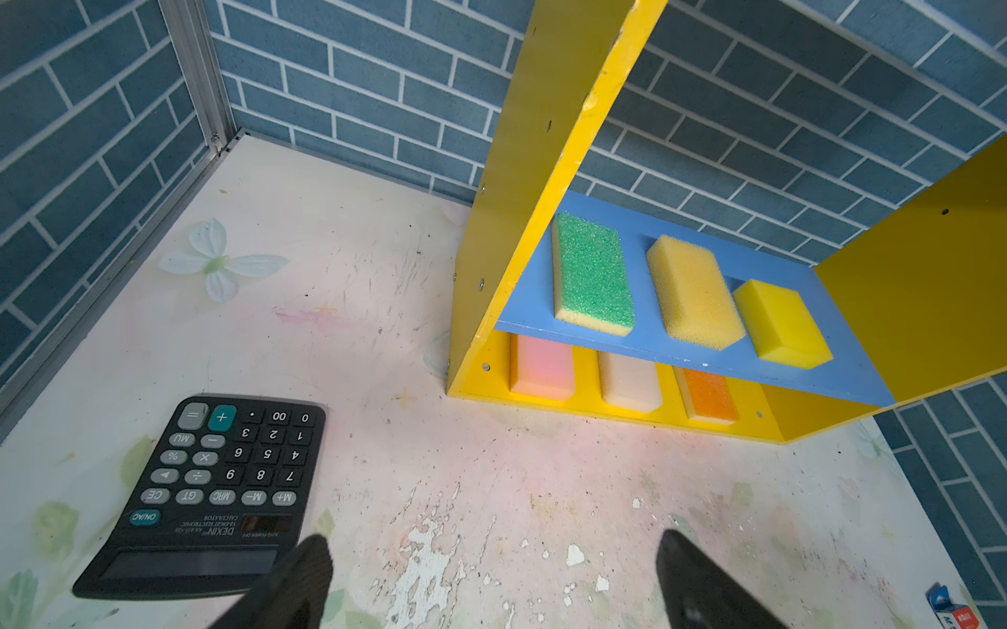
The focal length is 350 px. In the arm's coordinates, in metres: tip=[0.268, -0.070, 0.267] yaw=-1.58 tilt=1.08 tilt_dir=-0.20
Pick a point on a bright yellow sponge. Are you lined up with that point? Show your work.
Bright yellow sponge: pixel (781, 320)
Going straight down, the gripper lands at: (383, 583)
Offset right in the picture: about 0.351 m
Offset up in the picture: about 0.207 m
Picture right, in the arm's axes = (cos(yaw), sin(yaw)) = (cos(-1.58), sin(-1.58)) = (-0.009, -1.000)
Picture up, in the arm's axes = (-sin(yaw), cos(yaw)) = (1.000, -0.009)
Move = offset right * picture right + offset up * picture up = 0.351 * (-0.009, -1.000) + 0.207 * (1.000, -0.009) = (0.204, -0.353) m
Target = tip + move = (0.268, -0.070) + (0.204, -0.353) = (0.472, -0.423) m
Length of the move = sqrt(0.204^2 + (-0.353)^2) = 0.408 m
Lined up (within 0.02 m)? 0.408 >= 0.02, so no
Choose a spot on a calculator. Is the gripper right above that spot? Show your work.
Calculator: pixel (212, 489)
Going straight down, the gripper lands at: (383, 583)
Offset right in the picture: about -0.142 m
Offset up in the picture: about 0.059 m
Picture right, in the arm's axes = (cos(yaw), sin(yaw)) = (cos(-1.58), sin(-1.58)) = (-0.009, -1.000)
Picture up, in the arm's axes = (-sin(yaw), cos(yaw)) = (1.000, -0.009)
Move = offset right * picture right + offset up * picture up = -0.142 * (-0.009, -1.000) + 0.059 * (1.000, -0.009) = (0.060, 0.141) m
Target = tip + move = (0.268, -0.070) + (0.060, 0.141) = (0.328, 0.071) m
Length of the move = sqrt(0.060^2 + 0.141^2) = 0.153 m
Lined up (within 0.02 m)? 0.153 >= 0.02, so no
